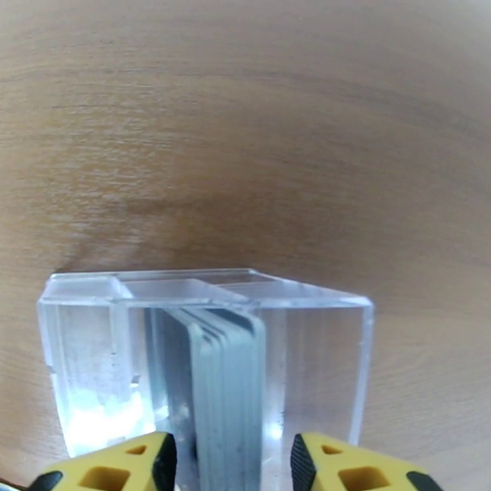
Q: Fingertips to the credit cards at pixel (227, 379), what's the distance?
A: 2.8 cm.
